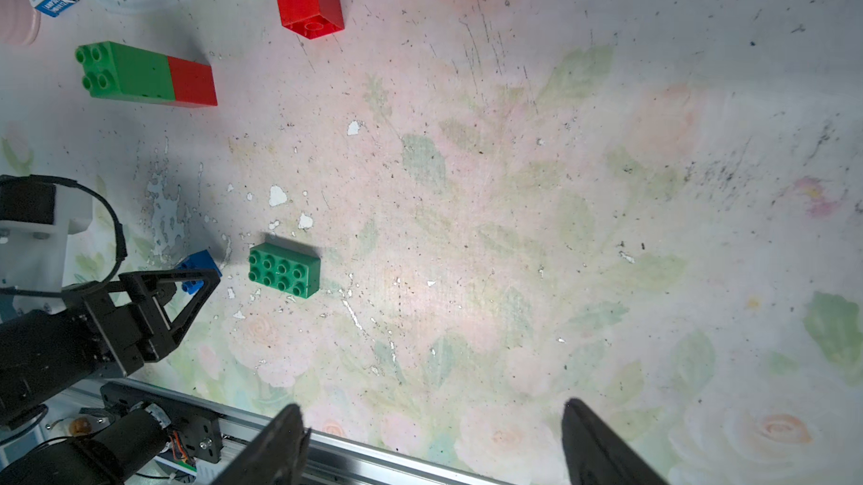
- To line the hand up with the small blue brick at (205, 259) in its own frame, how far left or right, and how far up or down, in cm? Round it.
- 23cm to the left, 9cm down
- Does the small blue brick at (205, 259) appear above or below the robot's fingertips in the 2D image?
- Above
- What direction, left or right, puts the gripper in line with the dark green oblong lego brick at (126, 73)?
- Left
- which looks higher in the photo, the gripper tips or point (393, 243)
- Point (393, 243)
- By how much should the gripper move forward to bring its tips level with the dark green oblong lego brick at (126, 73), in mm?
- ~187mm
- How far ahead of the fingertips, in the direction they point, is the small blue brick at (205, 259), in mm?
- ~224mm
